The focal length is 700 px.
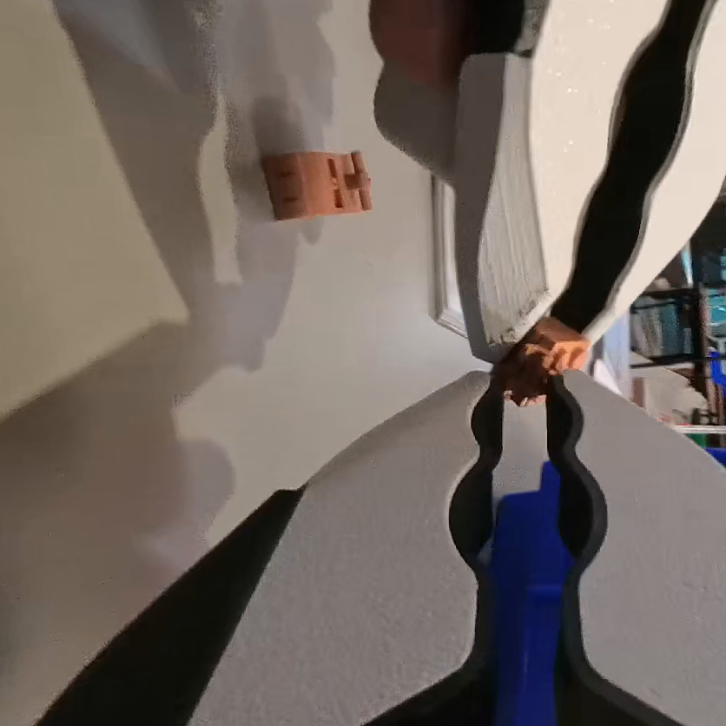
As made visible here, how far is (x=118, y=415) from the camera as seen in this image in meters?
0.150

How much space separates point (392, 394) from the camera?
0.816 feet

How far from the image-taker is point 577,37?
11.5 cm

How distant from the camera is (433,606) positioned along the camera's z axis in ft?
0.251

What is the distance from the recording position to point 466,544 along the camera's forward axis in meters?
0.097

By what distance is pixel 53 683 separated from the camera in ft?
0.430
